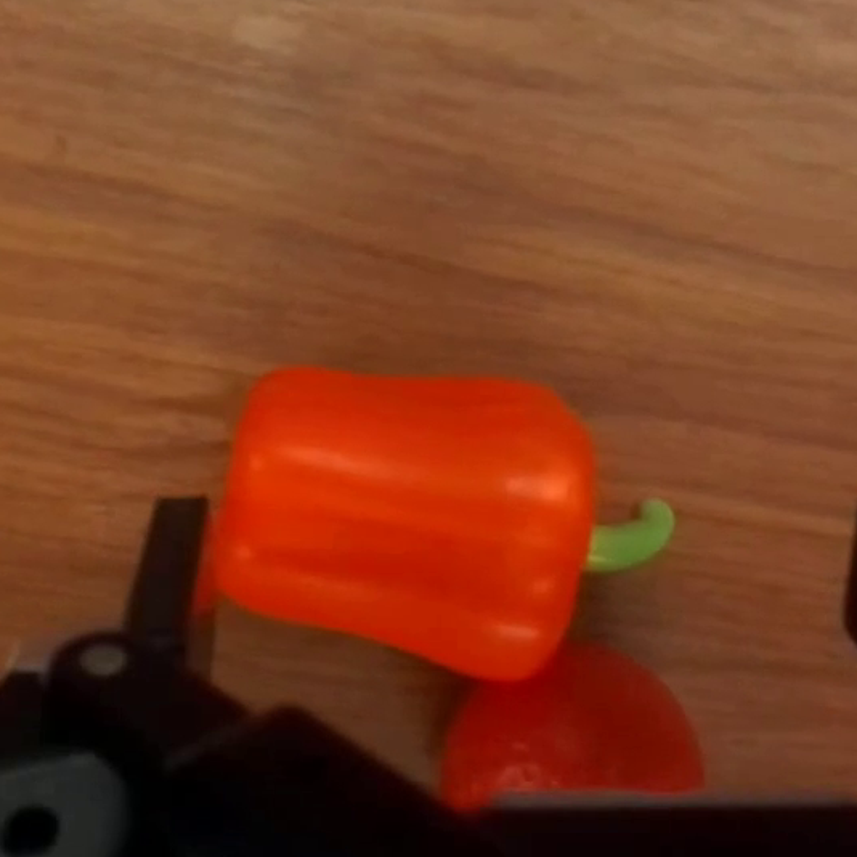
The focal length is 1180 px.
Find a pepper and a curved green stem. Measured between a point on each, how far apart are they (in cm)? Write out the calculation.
Pepper: at (408, 535), depth ≈ 17.4 cm
Curved green stem: at (628, 543), depth ≈ 18.5 cm
Gap in the image plane ≈ 3.5 cm
Depth gap = 18.5 - 17.4 = 1.1 cm
Distance = √(gap in the image plane² + depth gap²) = √(3.5² + 1.1²) = 3.7 cm
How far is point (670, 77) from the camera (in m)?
0.21
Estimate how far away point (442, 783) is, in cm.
19.8
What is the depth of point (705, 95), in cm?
20.7
